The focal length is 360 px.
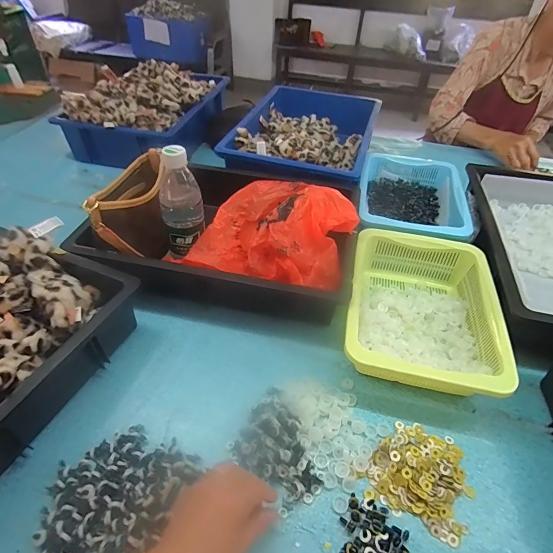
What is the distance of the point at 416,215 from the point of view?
77.1cm

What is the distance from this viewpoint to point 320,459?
16.43 inches

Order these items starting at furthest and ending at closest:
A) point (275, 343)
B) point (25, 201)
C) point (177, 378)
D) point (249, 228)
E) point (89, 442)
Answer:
point (25, 201), point (249, 228), point (275, 343), point (177, 378), point (89, 442)

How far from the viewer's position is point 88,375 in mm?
465

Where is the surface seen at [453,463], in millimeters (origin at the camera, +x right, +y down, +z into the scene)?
(209, 220, 419)

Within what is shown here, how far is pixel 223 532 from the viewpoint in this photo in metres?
0.305

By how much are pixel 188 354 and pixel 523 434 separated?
46.0cm

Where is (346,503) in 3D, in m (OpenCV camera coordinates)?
(0.076, 0.247, 0.389)

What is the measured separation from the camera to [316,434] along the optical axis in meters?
0.434

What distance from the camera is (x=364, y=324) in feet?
1.765

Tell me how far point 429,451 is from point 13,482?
1.548 feet

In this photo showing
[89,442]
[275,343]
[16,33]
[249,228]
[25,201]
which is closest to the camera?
[89,442]

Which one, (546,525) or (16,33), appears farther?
(16,33)

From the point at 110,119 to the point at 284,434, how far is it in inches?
32.23

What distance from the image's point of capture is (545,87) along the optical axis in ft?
3.811

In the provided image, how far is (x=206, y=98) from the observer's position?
3.305 ft

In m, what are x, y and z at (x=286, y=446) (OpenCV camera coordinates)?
(0.012, 0.201, 0.420)

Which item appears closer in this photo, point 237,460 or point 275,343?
point 237,460

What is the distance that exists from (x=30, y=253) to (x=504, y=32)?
4.550 ft

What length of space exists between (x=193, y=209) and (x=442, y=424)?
45.5cm

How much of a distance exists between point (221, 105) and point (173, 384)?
91.6 centimetres

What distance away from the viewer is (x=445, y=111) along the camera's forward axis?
110.7 centimetres
